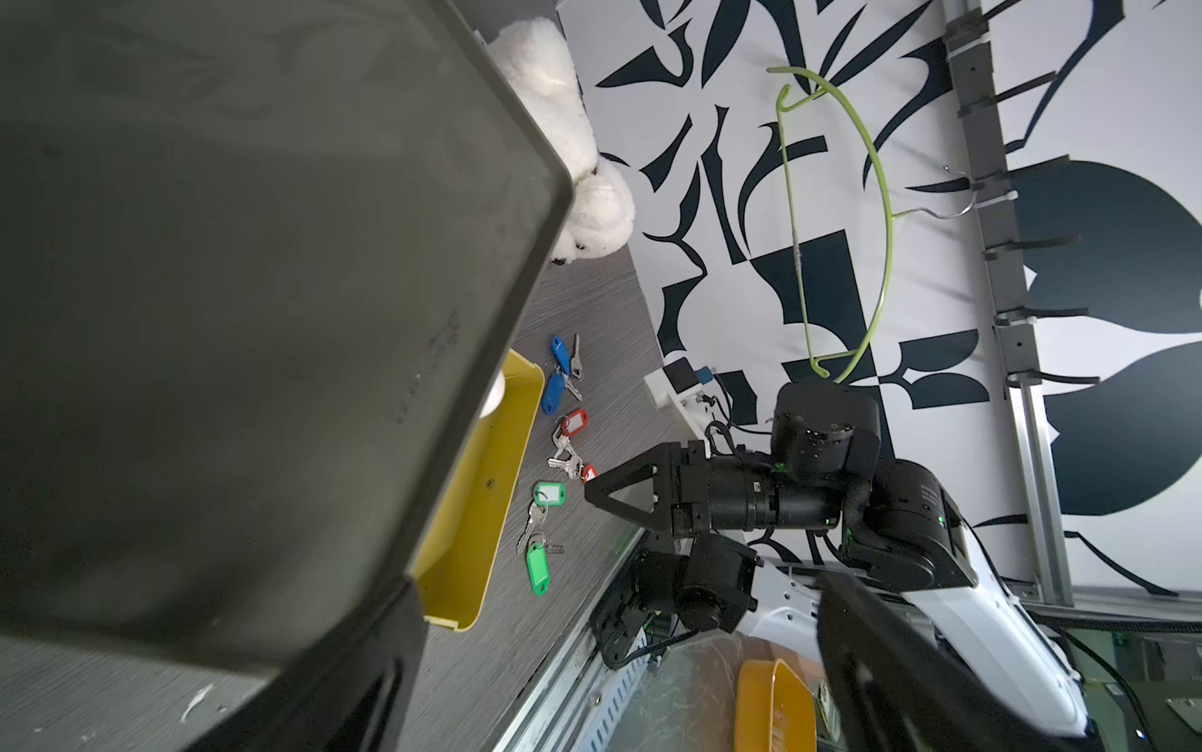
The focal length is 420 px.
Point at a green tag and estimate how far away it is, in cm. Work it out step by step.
Position in the image: (536, 554)
Edge pixels: (534, 543), (542, 595)
Span in pixels = √((542 - 534)² + (595 - 543)²) = 53 px
Physical span ≈ 5.1 cm
Distance = focal length · physical span / span in pixels = 420 · 5.1 / 53 = 40.4 cm
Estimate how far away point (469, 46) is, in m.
0.167
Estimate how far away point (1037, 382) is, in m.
0.507
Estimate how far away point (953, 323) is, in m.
0.559
